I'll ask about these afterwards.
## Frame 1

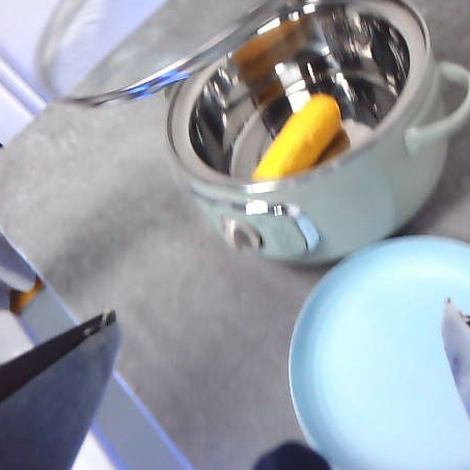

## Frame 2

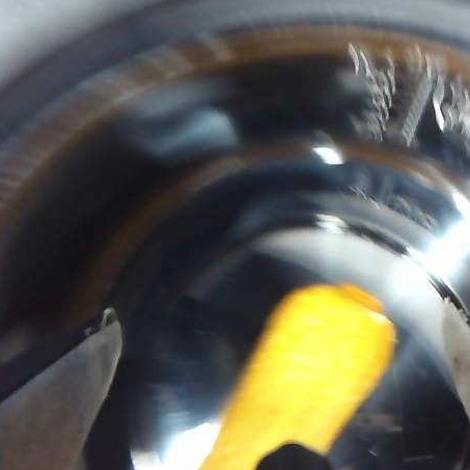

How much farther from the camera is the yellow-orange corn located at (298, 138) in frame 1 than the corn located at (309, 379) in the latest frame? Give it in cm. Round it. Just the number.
28
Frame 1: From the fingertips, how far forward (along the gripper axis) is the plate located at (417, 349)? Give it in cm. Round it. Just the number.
20
